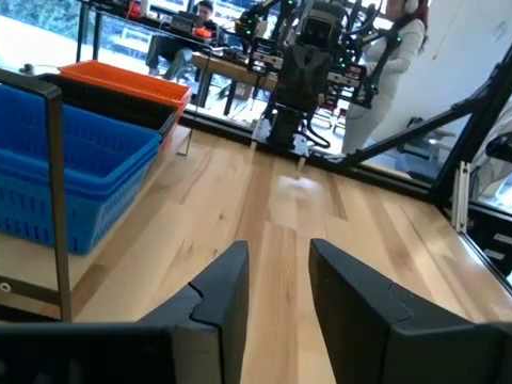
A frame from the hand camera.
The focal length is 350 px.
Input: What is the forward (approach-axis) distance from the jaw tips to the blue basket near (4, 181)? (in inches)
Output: about 4.9 inches
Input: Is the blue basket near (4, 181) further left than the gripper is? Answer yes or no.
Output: yes
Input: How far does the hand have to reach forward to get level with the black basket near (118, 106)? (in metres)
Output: about 0.352 metres
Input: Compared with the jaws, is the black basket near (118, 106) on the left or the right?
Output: left
